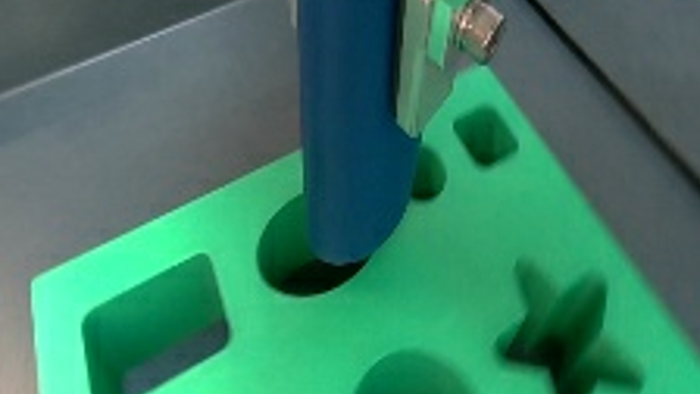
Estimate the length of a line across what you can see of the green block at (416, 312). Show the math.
Actual size ≈ 25.2 cm
Edges: (35, 312), (664, 312)
Apparent size = 664 - 35 = 629 px
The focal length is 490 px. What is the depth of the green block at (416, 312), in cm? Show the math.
Distance = focal length * actual size / apparent size = 490 * 25.2 / 629 = 19.6 cm
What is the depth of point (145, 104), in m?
0.309
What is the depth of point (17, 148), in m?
0.290
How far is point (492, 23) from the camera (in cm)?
10.6
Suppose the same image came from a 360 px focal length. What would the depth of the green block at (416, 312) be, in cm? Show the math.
Distance = focal length * actual size / apparent size = 360 * 25.2 / 629 = 14.4 cm
